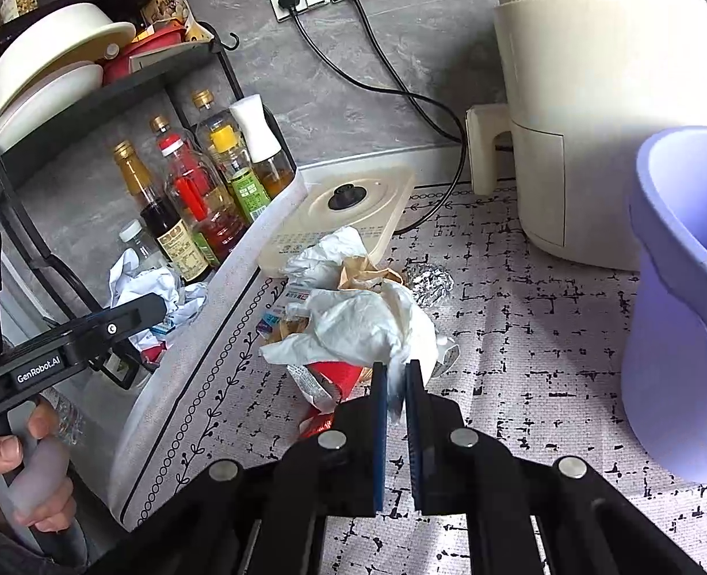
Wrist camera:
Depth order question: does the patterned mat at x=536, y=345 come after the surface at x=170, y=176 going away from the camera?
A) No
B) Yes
A) No

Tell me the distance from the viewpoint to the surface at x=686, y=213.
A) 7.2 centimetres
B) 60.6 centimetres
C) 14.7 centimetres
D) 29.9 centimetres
C) 14.7 centimetres

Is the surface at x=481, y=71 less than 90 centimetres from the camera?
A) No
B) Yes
B) Yes

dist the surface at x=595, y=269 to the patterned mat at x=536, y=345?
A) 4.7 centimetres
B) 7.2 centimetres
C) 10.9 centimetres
C) 10.9 centimetres

